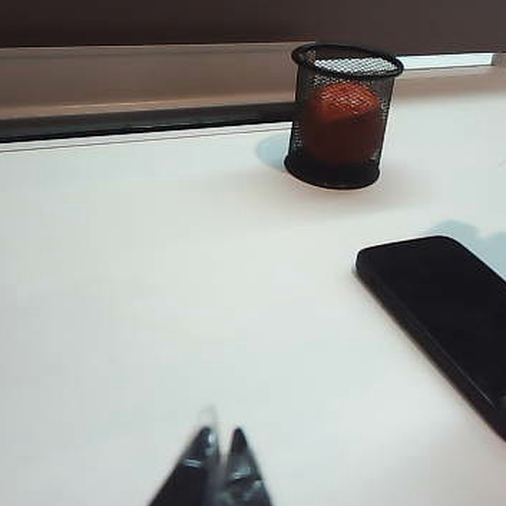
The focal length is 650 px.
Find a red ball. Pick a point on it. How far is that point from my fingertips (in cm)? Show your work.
Where the fingertips would meet: pixel (218, 454), depth ~ 9.5 cm
Red ball: pixel (341, 116), depth ~ 51.6 cm
Ahead = object depth - fingertip depth = 51.6 - 9.5 = 42.1 cm
Right of the fingertips ~ 5.7 cm
Down from the fingertips ~ -9.9 cm
Straight-line distance = sqrt(ahead**2 + right**2 + down**2) = sqrt(42.1**2 + 5.7**2 + (-9.9)**2) = 43.6 cm
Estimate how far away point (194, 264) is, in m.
0.418
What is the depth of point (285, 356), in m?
0.348
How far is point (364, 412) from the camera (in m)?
0.317
